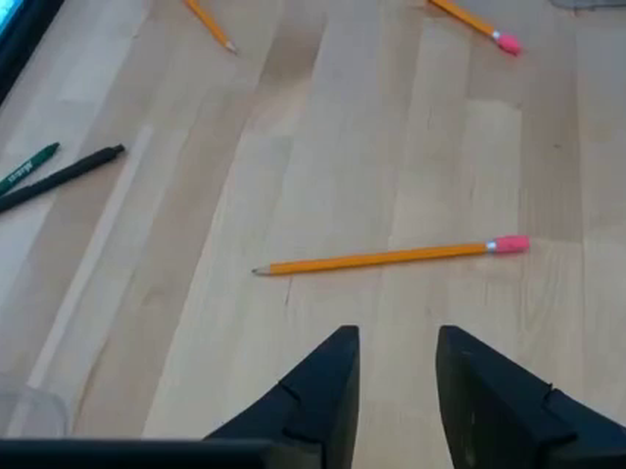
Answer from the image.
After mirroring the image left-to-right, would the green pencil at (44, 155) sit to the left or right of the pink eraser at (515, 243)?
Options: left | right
right

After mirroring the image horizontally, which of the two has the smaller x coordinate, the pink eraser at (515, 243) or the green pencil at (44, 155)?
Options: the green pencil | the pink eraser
the pink eraser

